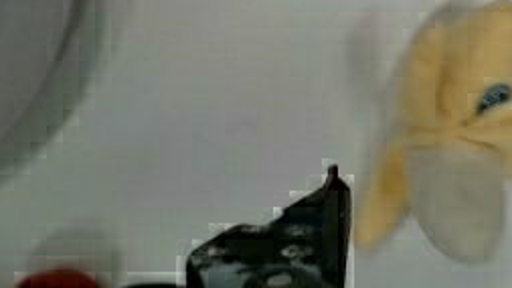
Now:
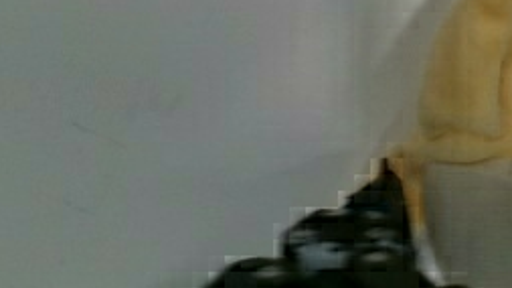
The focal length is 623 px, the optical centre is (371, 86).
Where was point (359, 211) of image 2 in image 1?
on the gripper
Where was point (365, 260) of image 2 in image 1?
on the gripper
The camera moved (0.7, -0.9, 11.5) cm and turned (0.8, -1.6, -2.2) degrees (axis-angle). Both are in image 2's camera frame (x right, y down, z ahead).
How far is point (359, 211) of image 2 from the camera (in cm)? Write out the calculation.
Same point in image 1: it moves with the camera, so can't triangulate
Depth ≈ 13.2 cm
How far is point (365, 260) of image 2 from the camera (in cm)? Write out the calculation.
Same point in image 1: it moves with the camera, so can't triangulate
Depth ≈ 10.7 cm
